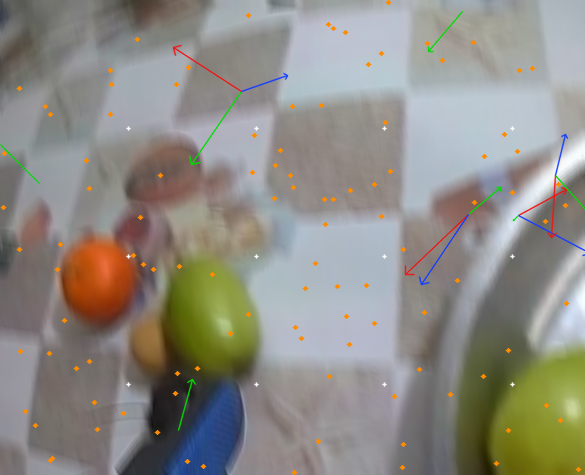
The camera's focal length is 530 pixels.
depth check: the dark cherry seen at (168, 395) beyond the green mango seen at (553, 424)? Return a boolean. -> True
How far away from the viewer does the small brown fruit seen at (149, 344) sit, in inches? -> ~8.3 inches
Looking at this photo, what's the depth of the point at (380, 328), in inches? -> ~7.7 inches
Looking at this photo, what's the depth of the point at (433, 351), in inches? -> ~7.3 inches
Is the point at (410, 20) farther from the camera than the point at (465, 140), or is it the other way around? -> The point at (410, 20)
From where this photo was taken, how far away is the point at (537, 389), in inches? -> ~5.4 inches
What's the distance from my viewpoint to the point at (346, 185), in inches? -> ~8.9 inches
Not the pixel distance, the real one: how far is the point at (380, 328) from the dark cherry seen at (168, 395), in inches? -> ~3.5 inches
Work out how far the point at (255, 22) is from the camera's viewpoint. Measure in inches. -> ~11.5 inches
